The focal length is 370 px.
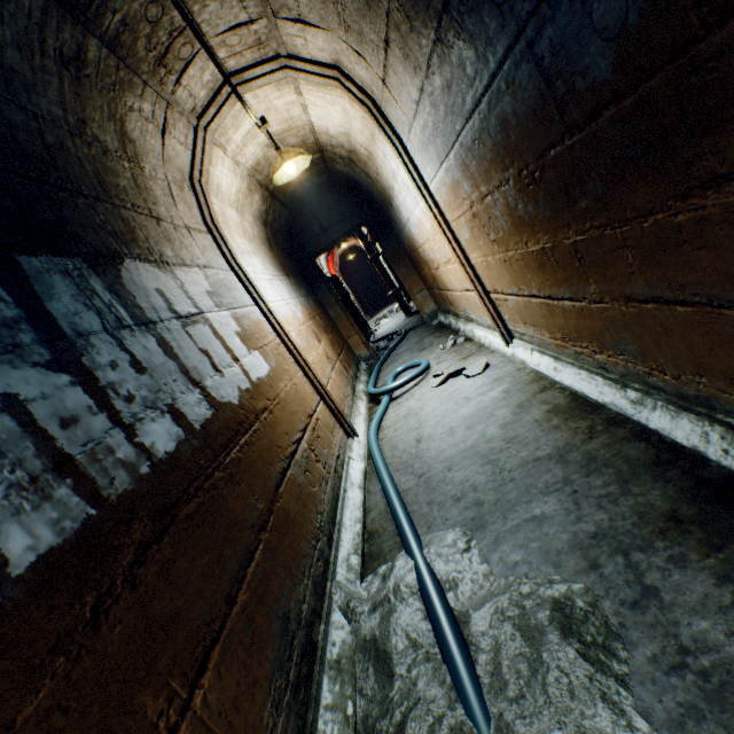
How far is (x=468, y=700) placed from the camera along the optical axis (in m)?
1.04

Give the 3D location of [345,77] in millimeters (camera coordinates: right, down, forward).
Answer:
(-158, -2159, 2736)

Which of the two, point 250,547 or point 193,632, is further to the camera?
point 250,547

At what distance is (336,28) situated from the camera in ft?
7.51

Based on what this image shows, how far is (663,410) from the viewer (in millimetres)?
1539

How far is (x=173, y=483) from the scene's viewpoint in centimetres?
124

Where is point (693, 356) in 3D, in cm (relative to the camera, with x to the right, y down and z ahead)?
(111, -4, 125)

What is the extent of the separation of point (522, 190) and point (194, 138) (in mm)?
2550

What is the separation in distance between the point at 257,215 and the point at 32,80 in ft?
10.3

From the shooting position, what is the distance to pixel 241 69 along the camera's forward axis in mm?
2732

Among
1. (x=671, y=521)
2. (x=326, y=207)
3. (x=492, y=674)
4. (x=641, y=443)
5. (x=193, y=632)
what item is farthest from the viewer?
(x=326, y=207)

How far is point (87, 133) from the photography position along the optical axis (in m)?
1.85

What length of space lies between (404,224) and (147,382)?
4158 mm

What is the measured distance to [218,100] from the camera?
2.80m

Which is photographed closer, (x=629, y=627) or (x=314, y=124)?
(x=629, y=627)

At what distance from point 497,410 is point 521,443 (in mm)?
515

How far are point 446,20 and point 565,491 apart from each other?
1.99m

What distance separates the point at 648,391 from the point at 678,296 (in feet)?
2.01

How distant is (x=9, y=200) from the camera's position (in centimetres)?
128

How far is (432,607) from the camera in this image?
4.50 feet

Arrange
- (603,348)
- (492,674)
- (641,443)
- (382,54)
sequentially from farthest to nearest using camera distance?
(382,54), (603,348), (641,443), (492,674)

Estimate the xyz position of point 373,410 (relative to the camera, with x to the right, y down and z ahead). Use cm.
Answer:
(7, 50, 427)

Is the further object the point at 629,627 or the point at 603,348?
the point at 603,348
